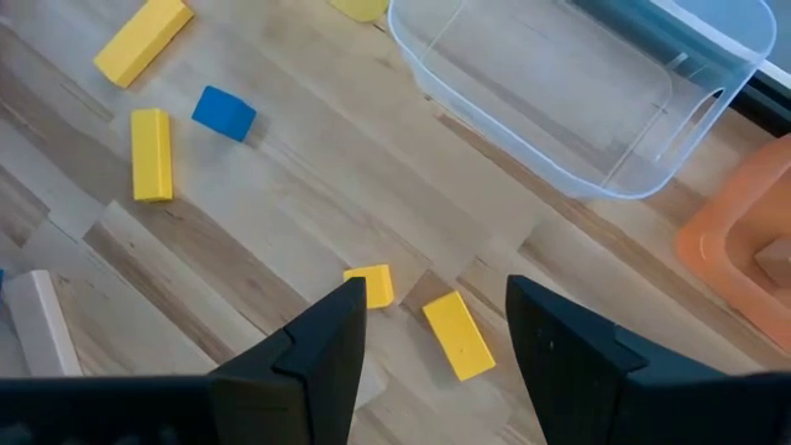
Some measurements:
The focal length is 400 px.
what's the side-to-side gap from the fingers to the yellow block located at (x=446, y=310)
Answer: 0.8 inches right.
State the distance between the gripper fingertips and the blue block located at (x=224, y=113).
Answer: Around 10.8 inches.
In the approach direction, what's the distance between the fingertips and the yellow block located at (x=446, y=310)?
Answer: Around 6.3 inches.
